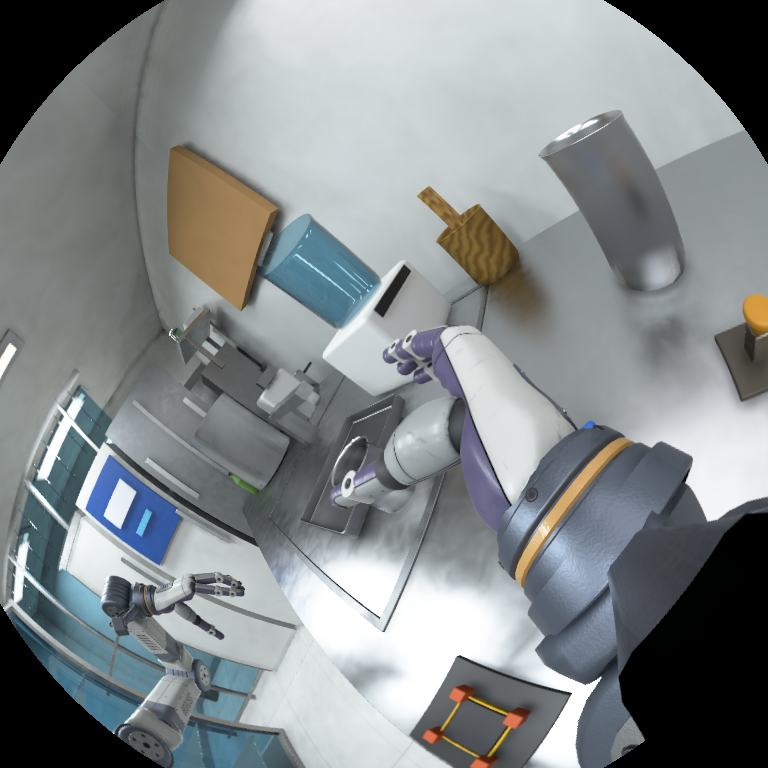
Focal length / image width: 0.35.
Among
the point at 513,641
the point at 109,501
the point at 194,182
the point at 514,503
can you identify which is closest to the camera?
the point at 514,503

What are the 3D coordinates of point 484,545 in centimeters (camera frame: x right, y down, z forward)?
(12.3, 19.7, 26.9)

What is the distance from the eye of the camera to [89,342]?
4.628 ft

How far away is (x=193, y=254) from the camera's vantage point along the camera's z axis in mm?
1279

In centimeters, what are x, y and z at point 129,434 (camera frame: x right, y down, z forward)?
(-177.2, 35.2, 122.9)

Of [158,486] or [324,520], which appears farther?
[158,486]

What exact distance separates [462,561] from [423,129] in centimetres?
104.9

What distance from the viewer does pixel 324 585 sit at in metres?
0.434

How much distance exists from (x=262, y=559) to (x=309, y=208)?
225.8 cm

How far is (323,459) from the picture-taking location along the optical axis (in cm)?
88.7

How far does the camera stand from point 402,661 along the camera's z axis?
8.28 inches

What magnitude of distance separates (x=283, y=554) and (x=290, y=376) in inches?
38.95

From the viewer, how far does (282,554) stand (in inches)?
26.23

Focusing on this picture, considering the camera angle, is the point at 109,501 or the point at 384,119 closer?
the point at 384,119

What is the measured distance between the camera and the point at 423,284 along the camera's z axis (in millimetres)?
736

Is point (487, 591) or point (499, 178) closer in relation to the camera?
point (487, 591)

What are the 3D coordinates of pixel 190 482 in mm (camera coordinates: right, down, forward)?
(-1345, 684, 1424)

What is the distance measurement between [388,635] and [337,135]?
4.229 feet

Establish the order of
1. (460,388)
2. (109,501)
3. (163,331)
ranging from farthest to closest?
1. (163,331)
2. (109,501)
3. (460,388)

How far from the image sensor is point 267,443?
4.383 feet

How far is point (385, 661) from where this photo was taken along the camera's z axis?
0.732ft

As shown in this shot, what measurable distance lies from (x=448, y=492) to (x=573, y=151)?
0.498m

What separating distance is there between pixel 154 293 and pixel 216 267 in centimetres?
181.3
